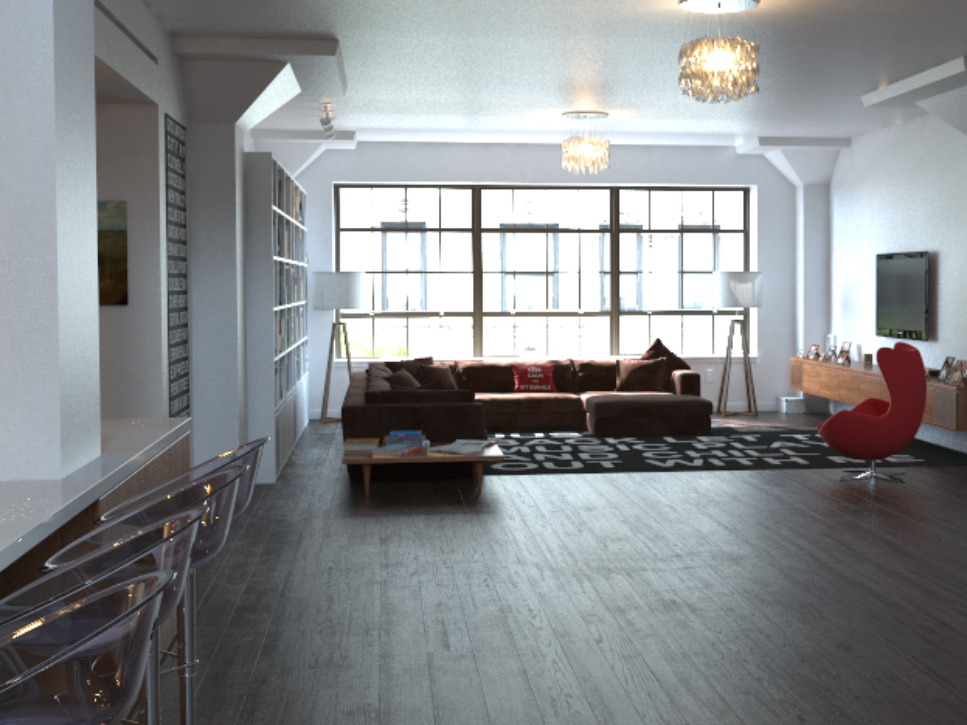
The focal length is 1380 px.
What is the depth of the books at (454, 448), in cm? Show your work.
Edges: (428, 448), (485, 446)
Real size ≈ 40.1 cm
Size in the image = √((485 - 428)² + (448 - 446)²) = 57 px
Distance from the camera = focal length × real size / size in the image = 1380 × 40.1 / 57 = 970.8 cm
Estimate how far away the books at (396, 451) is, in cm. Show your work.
Edges: (372, 452), (426, 449)
Real size ≈ 38.0 cm
Size in the image = √((426 - 372)² + (452 - 449)²) = 54 px
Distance from the camera = focal length × real size / size in the image = 1380 × 38.0 / 54 = 971.1 cm
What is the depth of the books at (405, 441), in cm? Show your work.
Edges: (384, 442), (433, 443)
Real size ≈ 35.5 cm
Size in the image = √((433 - 384)² + (443 - 442)²) = 49 px
Distance from the camera = focal length × real size / size in the image = 1380 × 35.5 / 49 = 999.8 cm
